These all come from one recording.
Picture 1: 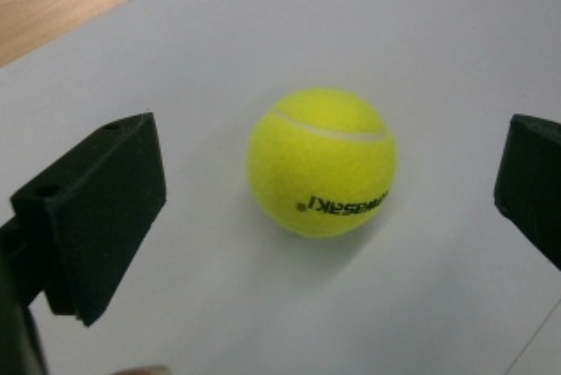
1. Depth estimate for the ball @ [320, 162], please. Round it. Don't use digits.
fourteen centimetres
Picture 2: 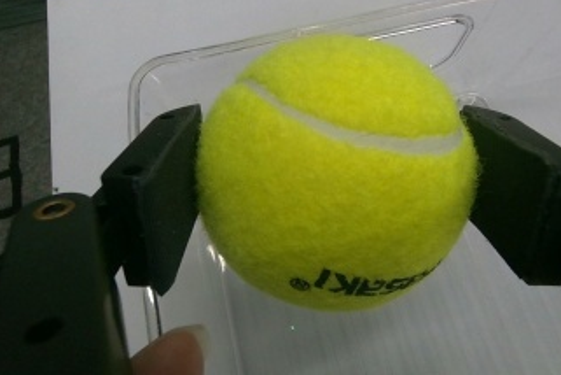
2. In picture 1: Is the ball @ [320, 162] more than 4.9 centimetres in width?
yes
